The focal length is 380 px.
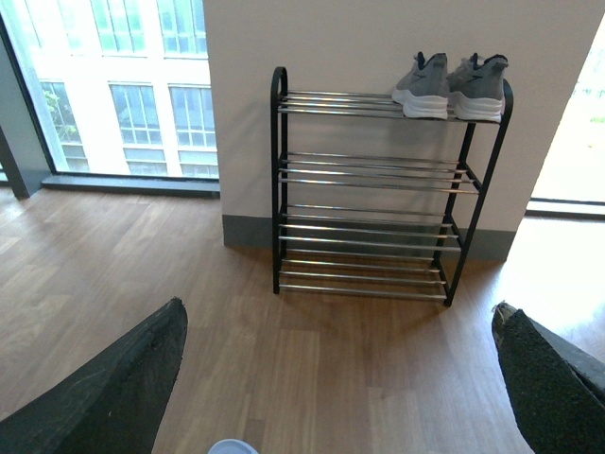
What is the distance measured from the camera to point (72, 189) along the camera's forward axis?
1.512 metres

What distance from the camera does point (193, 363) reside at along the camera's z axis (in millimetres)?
825

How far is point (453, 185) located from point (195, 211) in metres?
0.866

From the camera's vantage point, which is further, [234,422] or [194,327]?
[194,327]

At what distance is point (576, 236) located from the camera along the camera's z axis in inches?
49.11

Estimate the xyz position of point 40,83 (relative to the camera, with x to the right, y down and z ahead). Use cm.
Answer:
(-104.3, -59.1, 149.0)

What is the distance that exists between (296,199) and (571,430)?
107.3 cm

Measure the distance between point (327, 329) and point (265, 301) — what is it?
0.601ft

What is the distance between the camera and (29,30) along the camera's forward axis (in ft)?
4.575

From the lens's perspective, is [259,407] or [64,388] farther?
[259,407]

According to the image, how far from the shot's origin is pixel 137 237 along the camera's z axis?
121.6cm

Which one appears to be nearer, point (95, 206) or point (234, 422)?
point (234, 422)

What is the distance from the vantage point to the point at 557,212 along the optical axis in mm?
1359

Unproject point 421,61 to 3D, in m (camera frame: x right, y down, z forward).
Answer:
(0.244, -0.351, 0.770)

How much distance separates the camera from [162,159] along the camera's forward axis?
1.649 m

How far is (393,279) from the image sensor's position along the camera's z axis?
102.5 cm

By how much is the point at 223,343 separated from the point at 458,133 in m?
0.803

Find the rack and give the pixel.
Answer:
(280, 189)
